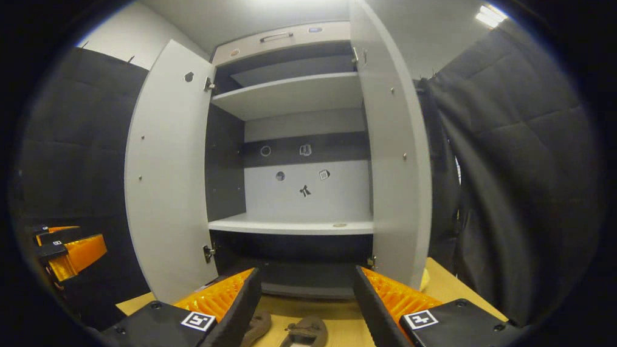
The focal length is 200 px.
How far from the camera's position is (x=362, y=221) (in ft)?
1.610

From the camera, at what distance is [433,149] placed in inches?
39.89

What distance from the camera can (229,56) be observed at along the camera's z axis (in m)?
0.560

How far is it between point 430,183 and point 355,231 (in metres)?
0.283

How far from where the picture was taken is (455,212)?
0.862m

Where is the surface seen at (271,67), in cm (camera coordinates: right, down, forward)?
(-14.1, -47.3, 64.3)

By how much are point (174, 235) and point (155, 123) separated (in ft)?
0.958

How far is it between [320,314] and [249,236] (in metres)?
0.424

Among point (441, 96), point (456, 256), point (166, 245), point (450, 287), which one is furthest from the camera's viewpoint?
point (441, 96)

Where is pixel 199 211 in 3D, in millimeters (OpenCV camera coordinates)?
(-297, 110, 458)

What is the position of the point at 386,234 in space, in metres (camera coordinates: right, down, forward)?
(0.128, 0.110, 0.284)

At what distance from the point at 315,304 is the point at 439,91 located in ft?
4.829

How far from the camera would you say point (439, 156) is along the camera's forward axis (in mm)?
982

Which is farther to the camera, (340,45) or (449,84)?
(449,84)

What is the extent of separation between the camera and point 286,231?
445 millimetres

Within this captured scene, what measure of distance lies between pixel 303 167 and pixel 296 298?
547mm

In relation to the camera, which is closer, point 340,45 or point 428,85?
point 340,45

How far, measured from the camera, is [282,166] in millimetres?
776

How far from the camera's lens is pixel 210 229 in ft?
1.602

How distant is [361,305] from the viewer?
0.103m

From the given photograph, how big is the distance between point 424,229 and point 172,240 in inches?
18.30

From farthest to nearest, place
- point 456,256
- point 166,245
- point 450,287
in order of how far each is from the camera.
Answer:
point 456,256
point 450,287
point 166,245

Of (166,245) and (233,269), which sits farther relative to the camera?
(233,269)
